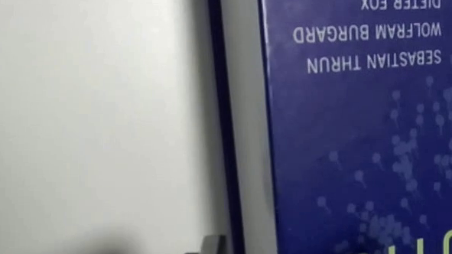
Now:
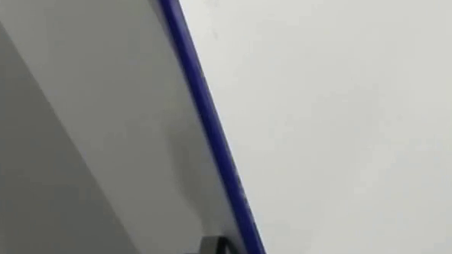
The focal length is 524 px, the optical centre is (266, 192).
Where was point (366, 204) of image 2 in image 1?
out of view
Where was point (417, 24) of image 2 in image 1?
out of view
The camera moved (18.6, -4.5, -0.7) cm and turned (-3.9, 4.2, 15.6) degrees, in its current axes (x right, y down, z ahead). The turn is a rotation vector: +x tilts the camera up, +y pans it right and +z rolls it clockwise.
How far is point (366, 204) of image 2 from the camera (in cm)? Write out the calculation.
Same point in image 1: out of view, so can't triangulate
Depth: about 39.6 cm
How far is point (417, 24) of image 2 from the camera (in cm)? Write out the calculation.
Same point in image 1: out of view, so can't triangulate
Depth: about 41.0 cm
